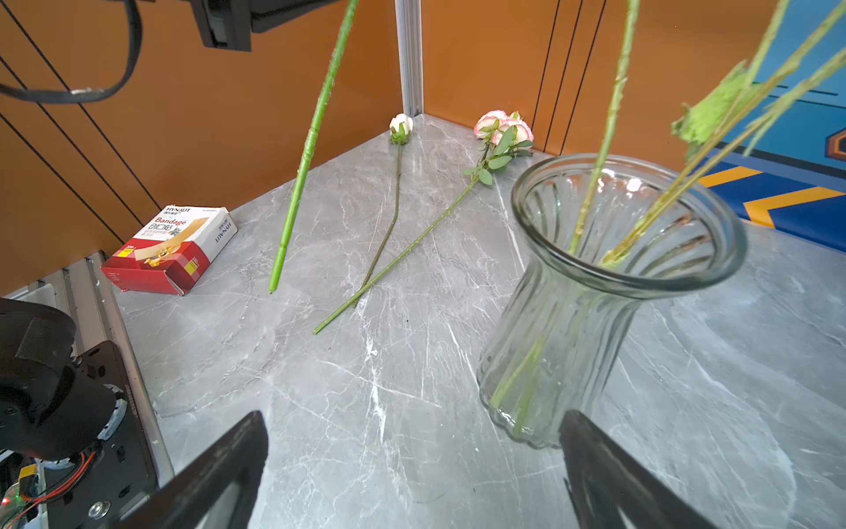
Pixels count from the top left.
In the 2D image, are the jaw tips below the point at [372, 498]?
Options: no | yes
no
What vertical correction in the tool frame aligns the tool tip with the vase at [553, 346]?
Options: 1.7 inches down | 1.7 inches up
1.7 inches down
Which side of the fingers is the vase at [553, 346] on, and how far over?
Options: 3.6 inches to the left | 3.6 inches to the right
3.6 inches to the right
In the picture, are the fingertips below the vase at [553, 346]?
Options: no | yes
yes
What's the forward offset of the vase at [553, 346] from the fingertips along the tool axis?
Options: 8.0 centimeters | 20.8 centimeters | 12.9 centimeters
8.0 centimeters
